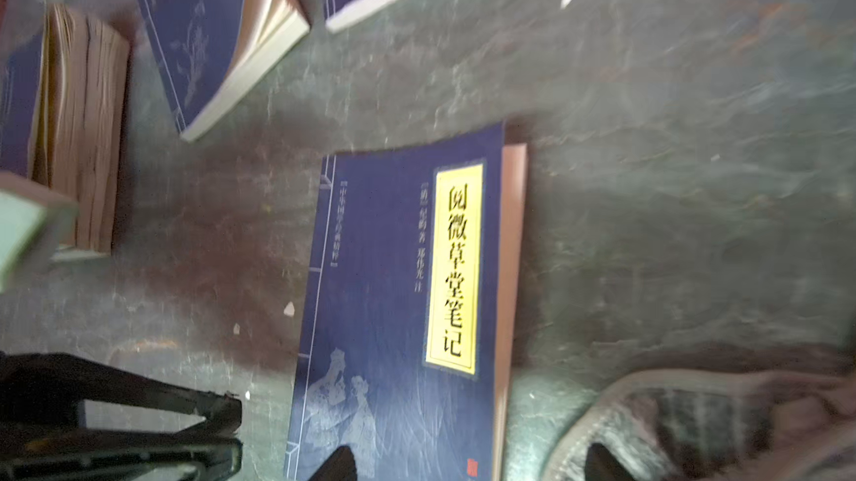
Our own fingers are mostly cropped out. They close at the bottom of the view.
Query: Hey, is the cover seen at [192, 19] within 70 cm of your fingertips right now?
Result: yes
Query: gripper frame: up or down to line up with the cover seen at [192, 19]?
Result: up
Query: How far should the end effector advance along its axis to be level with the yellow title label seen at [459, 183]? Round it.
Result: 11 cm
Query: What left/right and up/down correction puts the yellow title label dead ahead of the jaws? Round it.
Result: 1 cm left, then 5 cm up
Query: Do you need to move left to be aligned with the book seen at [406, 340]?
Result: yes
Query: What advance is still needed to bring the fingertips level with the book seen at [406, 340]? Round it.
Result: 9 cm
